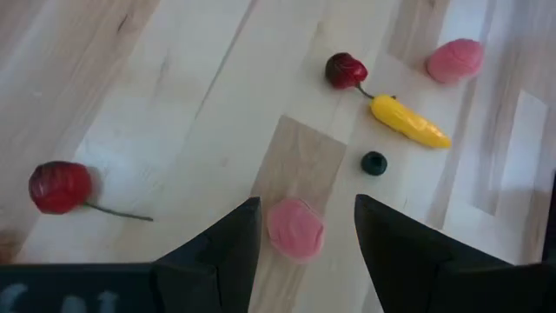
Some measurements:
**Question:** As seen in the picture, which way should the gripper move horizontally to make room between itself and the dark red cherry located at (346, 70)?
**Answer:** Left.

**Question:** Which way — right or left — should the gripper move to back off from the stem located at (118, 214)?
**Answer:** Right.

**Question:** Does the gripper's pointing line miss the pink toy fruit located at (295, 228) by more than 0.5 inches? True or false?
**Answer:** True.

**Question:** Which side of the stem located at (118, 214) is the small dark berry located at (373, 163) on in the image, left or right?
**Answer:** Right.

